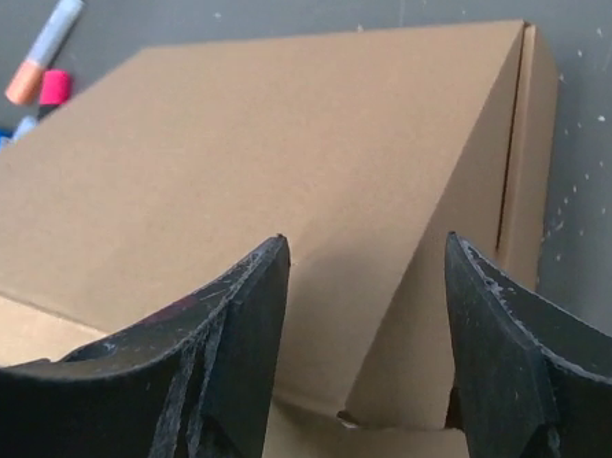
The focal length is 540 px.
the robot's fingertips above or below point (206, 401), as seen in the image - above
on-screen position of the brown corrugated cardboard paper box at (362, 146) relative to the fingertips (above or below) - above
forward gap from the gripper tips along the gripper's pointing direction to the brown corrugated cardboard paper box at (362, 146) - 5 cm
